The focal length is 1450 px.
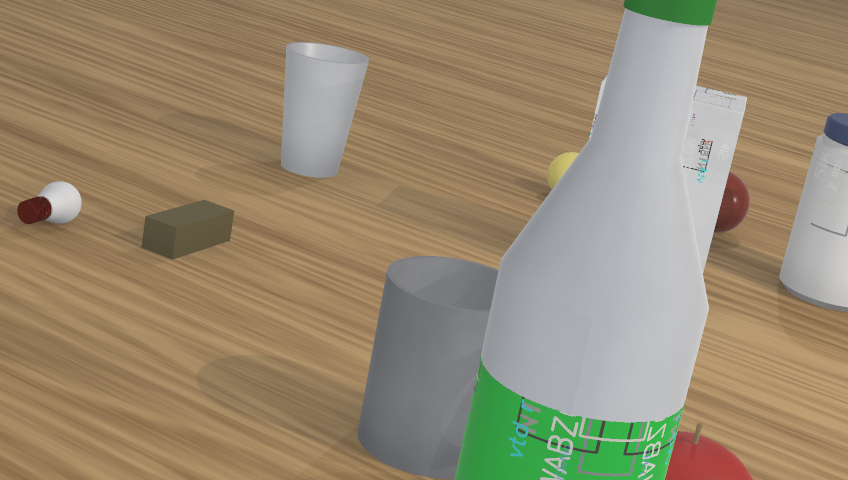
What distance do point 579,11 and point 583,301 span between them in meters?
2.021

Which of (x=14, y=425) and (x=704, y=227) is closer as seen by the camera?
(x=14, y=425)

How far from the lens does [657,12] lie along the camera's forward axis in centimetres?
47.4

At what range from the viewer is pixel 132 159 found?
1.192 meters

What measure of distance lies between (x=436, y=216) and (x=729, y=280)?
244mm

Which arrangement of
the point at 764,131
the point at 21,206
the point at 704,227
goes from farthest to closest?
the point at 764,131 → the point at 704,227 → the point at 21,206

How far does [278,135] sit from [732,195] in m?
0.417

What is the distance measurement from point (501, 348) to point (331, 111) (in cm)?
73.0

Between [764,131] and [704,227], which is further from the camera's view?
[764,131]

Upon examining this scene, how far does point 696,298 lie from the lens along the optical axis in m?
0.499

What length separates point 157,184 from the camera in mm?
1141

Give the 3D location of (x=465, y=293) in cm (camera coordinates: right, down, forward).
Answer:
(2.3, 3.0, 80.4)

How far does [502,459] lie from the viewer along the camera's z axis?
1.672 ft

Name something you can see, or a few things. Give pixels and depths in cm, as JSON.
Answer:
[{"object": "block", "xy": [187, 229], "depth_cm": 99.5}, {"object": "bulb", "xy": [51, 204], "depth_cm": 99.3}]

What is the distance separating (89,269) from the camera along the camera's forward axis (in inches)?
37.22

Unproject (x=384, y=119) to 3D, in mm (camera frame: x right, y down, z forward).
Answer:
(-40, -123, 1479)

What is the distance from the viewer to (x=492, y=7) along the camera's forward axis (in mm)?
2320

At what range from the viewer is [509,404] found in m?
0.505
